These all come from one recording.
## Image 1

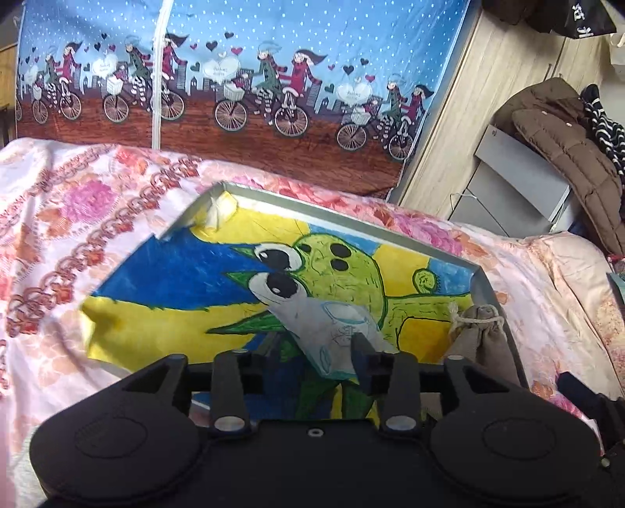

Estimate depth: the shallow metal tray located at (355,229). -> about 14.3 in
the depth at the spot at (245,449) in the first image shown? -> about 2.1 in
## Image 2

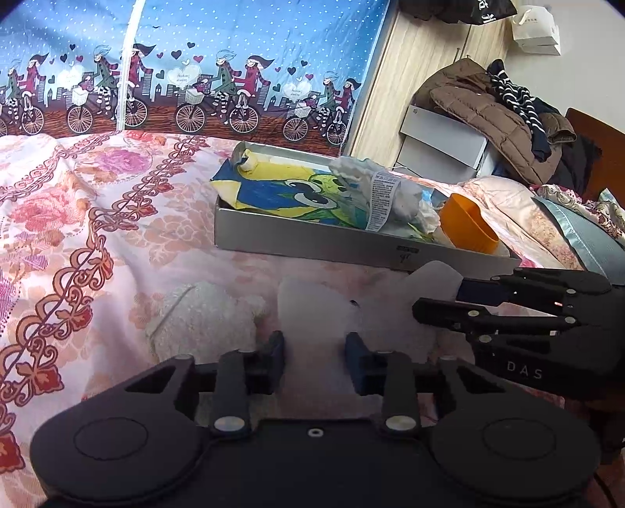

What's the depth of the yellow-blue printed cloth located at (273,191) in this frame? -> about 14.5 in
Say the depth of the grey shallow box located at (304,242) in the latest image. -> about 9.6 in
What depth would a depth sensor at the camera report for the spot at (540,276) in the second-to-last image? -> about 17.4 in
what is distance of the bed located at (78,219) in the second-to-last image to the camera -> about 10.5 in
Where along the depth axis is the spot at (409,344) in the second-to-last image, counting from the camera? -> about 10.7 in
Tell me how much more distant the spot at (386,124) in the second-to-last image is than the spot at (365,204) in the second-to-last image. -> about 14.9 in
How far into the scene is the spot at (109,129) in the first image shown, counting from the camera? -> about 28.2 in
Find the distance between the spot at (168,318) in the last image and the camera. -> about 5.7 in
